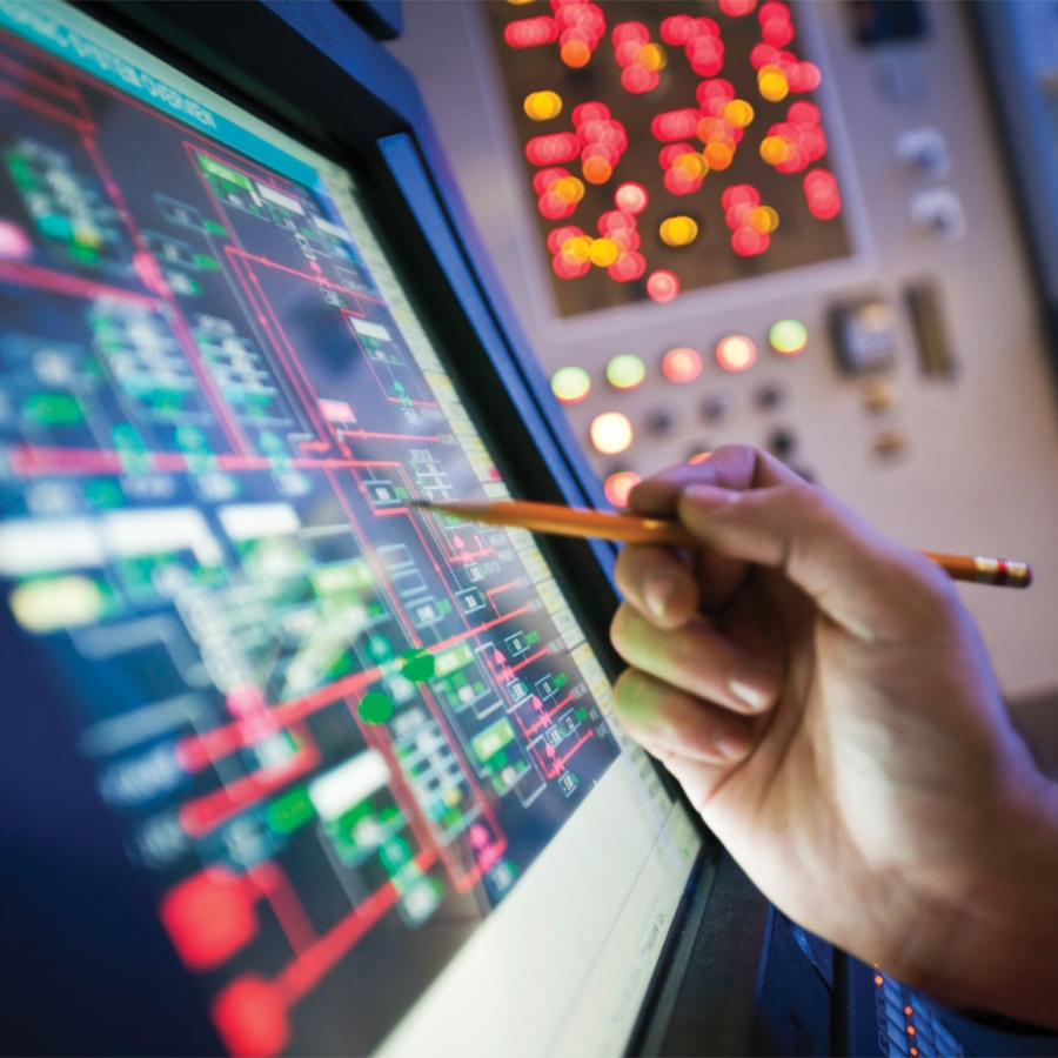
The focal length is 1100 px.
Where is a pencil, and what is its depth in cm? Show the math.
Position in the image: (676, 533)
Endpoints: (413, 504), (1029, 575)
Size in the image = √((1029 − 413)² + (575 − 504)²) = 620 px
Actual size ≈ 17.0 cm
Depth = focal length × actual size ÷ size in the image = 1100 × 17.0 ÷ 620 = 30.2 cm
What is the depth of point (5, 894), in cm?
18.5
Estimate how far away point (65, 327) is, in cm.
23.2
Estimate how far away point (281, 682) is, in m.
0.242
